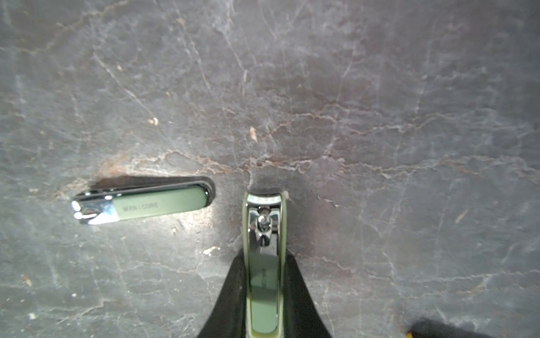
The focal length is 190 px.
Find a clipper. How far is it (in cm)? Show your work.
Position in the image: (265, 209)
Edge pixels: (245, 265), (284, 265)
Size in pixels = 284 - 245 = 39 px
Actual size: about 1.8 cm
Distance from the camera = focal length * actual size / size in pixels = 190 * 1.8 / 39 = 8.8 cm
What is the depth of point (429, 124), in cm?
8.1
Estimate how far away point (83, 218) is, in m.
0.08
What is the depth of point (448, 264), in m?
0.10
